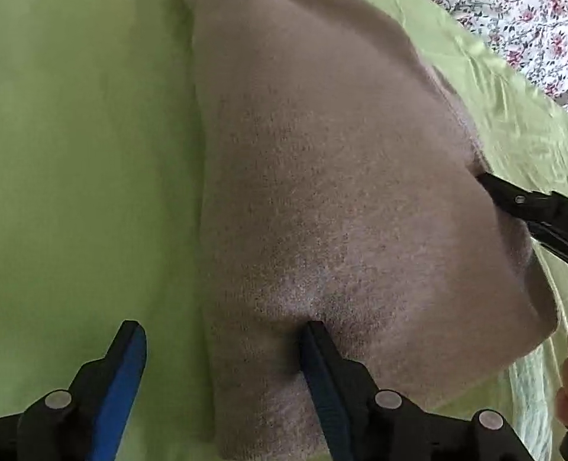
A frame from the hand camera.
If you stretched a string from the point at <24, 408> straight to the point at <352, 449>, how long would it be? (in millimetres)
approximately 112 millimetres
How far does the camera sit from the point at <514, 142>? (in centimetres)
approximately 42.8 centimetres
